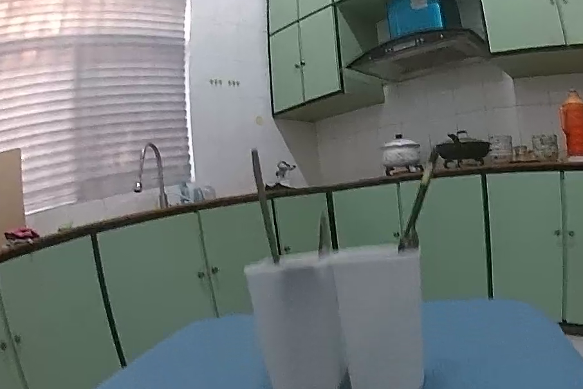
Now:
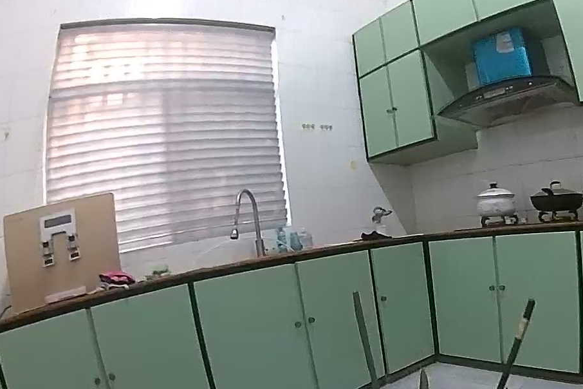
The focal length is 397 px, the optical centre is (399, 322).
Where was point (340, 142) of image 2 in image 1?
[246, 98]
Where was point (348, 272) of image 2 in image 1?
[251, 221]
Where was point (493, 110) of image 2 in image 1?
[402, 63]
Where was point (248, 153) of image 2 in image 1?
[155, 108]
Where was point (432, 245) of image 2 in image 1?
[336, 195]
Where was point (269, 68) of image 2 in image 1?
[182, 24]
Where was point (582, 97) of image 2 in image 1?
[492, 49]
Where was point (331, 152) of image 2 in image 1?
[237, 107]
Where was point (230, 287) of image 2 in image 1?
[133, 239]
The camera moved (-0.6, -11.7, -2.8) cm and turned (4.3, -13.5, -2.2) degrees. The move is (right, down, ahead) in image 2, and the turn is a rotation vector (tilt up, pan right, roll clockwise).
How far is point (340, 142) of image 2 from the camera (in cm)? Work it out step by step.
Match in image 1: (246, 98)
Lens distortion: too large to triangulate
Estimated depth: about 253.2 cm
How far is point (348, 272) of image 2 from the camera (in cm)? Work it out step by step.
Match in image 1: (251, 221)
Lens distortion: too large to triangulate
Estimated depth: about 197.5 cm
